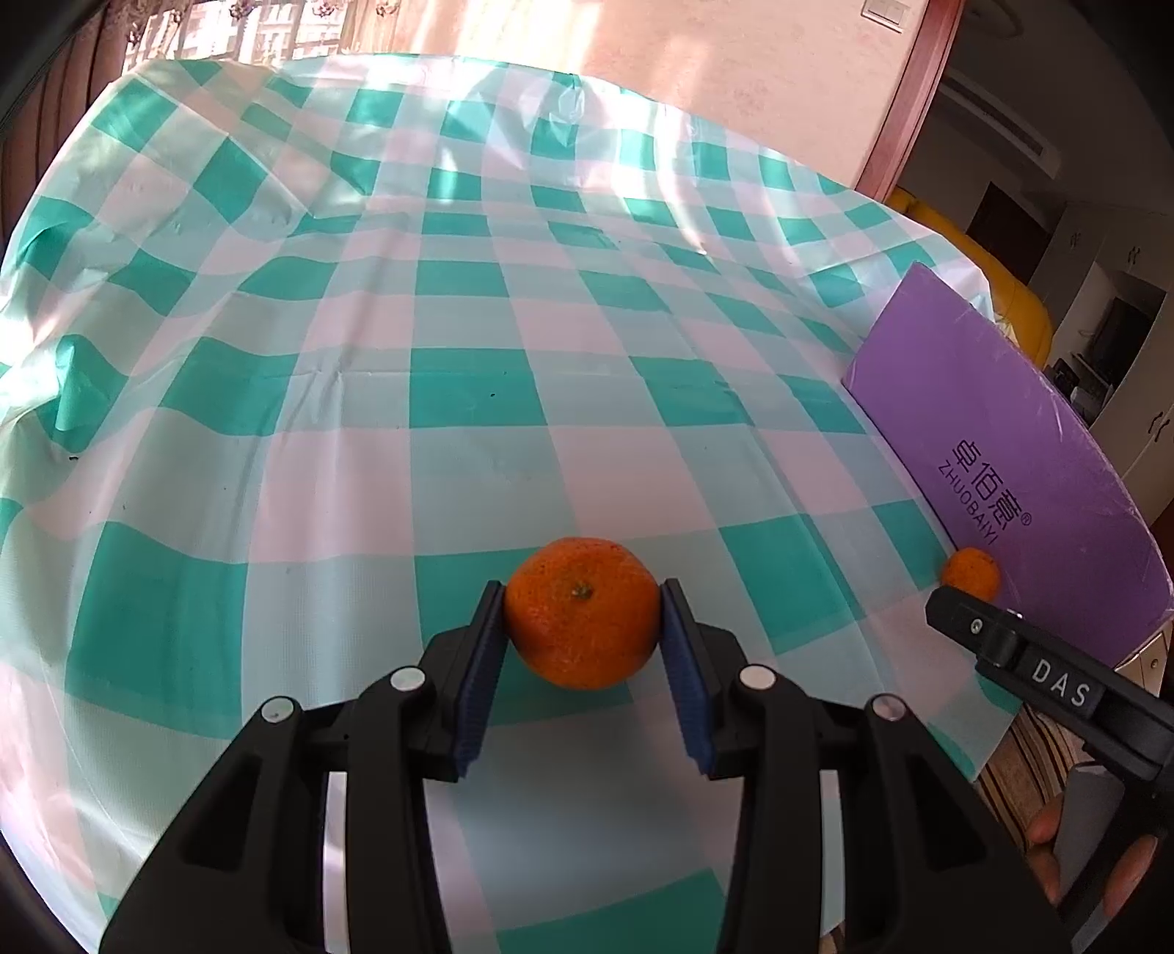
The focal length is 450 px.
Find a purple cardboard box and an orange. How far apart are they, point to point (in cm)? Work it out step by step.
Purple cardboard box: pixel (943, 385), depth ≈ 21.4 cm
Orange: pixel (580, 604), depth ≈ 10.2 cm
Difference across the image ≈ 24.5 cm
Depth difference = 21.4 - 10.2 = 11.2 cm
Distance = sqrt(difference across the image^2 + depth difference^2) = sqrt(24.5^2 + 11.2^2) = 26.9 cm
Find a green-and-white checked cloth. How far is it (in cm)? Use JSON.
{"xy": [340, 336], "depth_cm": 19.0}
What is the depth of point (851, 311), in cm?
45.0
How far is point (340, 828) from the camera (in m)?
0.07
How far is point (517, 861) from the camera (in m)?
0.08
